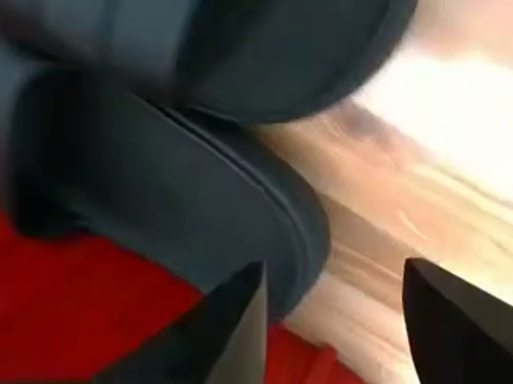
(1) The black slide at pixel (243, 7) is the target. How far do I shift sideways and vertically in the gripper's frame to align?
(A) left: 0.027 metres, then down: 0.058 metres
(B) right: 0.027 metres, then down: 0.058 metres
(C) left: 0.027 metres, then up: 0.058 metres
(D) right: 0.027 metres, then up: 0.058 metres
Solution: (C)
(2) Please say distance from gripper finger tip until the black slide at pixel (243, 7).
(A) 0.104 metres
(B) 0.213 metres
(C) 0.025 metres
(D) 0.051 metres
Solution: (A)
